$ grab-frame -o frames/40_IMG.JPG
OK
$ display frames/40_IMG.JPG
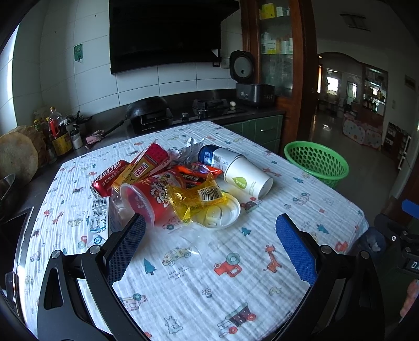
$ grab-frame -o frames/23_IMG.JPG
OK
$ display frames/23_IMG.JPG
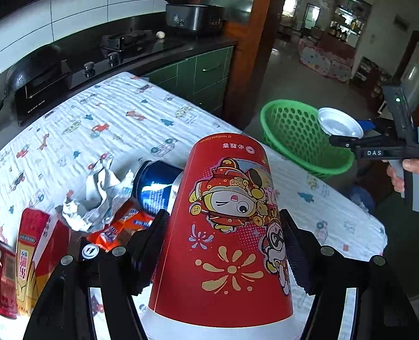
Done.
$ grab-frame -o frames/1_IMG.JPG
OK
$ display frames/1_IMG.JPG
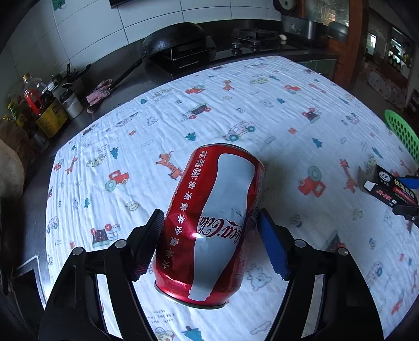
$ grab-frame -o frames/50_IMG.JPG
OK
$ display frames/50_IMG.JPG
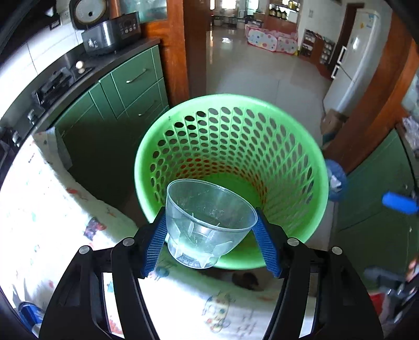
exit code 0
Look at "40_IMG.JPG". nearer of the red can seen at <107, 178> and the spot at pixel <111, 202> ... the spot at pixel <111, 202>
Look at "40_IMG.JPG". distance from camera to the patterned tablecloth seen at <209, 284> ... 7.2in
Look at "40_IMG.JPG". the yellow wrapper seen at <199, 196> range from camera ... 9.7in
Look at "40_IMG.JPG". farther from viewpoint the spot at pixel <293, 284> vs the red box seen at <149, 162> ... the red box seen at <149, 162>
